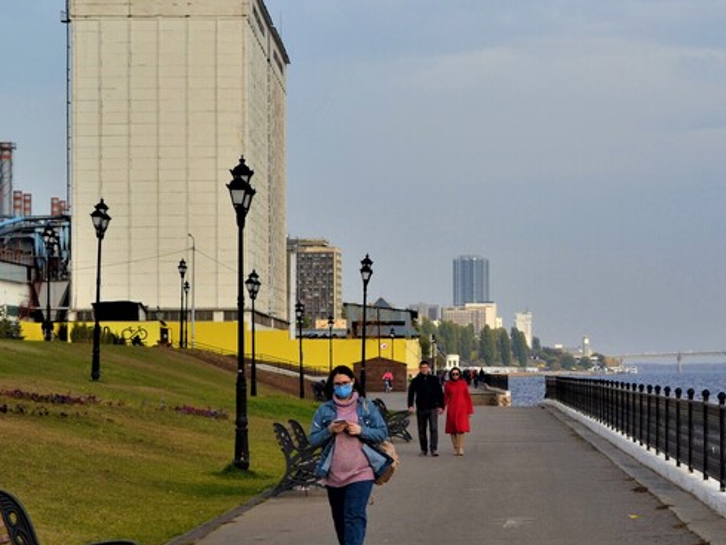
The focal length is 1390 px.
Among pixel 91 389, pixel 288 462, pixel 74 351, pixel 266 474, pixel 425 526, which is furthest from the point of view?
pixel 74 351

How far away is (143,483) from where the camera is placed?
2128 centimetres

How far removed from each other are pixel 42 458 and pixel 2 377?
17181mm

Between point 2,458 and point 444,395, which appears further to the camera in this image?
point 444,395

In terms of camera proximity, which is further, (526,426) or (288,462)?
(526,426)

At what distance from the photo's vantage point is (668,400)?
75.8 feet

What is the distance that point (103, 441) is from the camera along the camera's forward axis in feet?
87.7

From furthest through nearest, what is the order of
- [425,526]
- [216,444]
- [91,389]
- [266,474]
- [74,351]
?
[74,351]
[91,389]
[216,444]
[266,474]
[425,526]

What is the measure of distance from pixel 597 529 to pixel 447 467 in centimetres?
1030

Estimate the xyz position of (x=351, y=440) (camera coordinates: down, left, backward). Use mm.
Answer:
(1434, 101, -11876)

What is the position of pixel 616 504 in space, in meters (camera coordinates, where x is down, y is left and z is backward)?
(3.02, -3.30, -17.83)

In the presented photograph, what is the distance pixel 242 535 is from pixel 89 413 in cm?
1681

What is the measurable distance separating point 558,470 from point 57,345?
3870 centimetres

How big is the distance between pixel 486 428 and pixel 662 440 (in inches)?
695

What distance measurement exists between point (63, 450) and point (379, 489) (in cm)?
615

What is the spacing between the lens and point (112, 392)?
40.5 meters

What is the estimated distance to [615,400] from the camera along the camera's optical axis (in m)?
34.4

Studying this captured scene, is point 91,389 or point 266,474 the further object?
point 91,389

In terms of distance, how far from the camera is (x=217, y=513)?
18.0 metres

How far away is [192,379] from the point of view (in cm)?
5979

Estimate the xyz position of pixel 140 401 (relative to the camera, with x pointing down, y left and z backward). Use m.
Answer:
(3.57, 6.12, -38.83)

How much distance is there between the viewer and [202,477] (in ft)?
75.8

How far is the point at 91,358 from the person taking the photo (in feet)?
183
